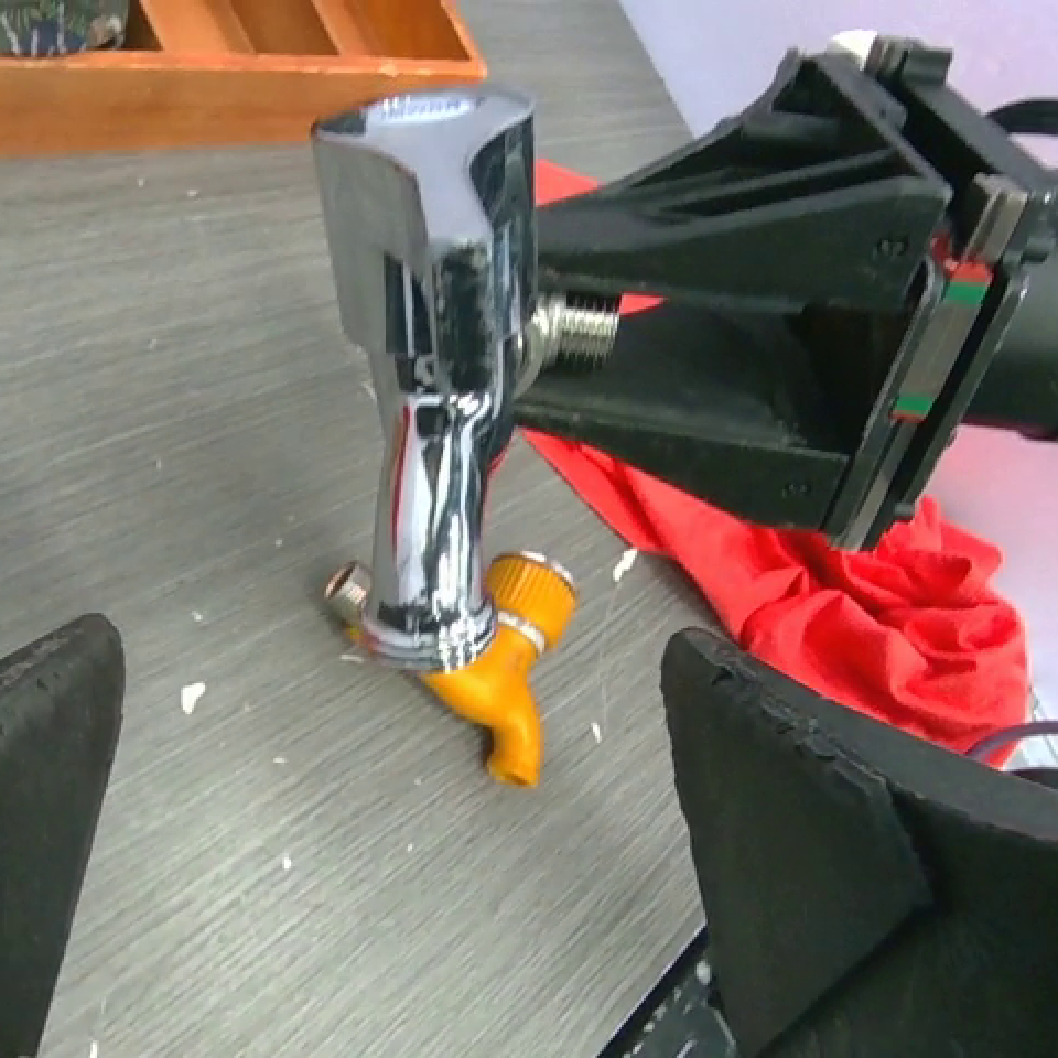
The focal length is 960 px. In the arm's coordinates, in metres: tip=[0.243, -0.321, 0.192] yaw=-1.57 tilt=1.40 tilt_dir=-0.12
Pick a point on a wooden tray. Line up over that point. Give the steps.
Wooden tray: at (230, 67)
Spot straight below the gripper: (386, 648)
Error right in the image ≈ -0.002 m
Error up in the image ≈ 0.264 m
Image right, in the arm's axes = (cos(yaw), sin(yaw)) = (cos(-1.57), sin(-1.57)) = (0.001, -1.000)
Image up, in the arm's axes = (-sin(yaw), cos(yaw)) = (1.000, 0.001)
Move = error right × image right + error up × image up = -0.002 × (0.001, -1.000) + 0.264 × (1.000, 0.001) = (0.264, 0.002) m
Target = tip + move = (0.243, -0.321) + (0.264, 0.002) = (0.507, -0.319) m
Distance to move = √(0.264² + 0.002²) = 0.264 m
Lined up to begin with (within 0.02 m)? 0.264 ≥ 0.02, so no
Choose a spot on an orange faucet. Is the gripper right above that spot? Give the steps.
Orange faucet: at (483, 693)
Spot straight below the gripper: (386, 648)
Error right in the image ≈ 0.140 m
Error up in the image ≈ 0.062 m, ignoring height (the point only appears below the landing spot because of the viewpoint)
Image right, in the arm's axes = (cos(yaw), sin(yaw)) = (cos(-1.57), sin(-1.57)) = (0.001, -1.000)
Image up, in the arm's axes = (-sin(yaw), cos(yaw)) = (1.000, 0.001)
Move = error right × image right + error up × image up = 0.140 × (0.001, -1.000) + 0.062 × (1.000, 0.001) = (0.062, -0.140) m
Target = tip + move = (0.243, -0.321) + (0.062, -0.140) = (0.305, -0.461) m
Distance to move = √(0.062² + (-0.140)²) = 0.153 m
Lined up (within 0.02 m)? 0.153 ≥ 0.02, so no
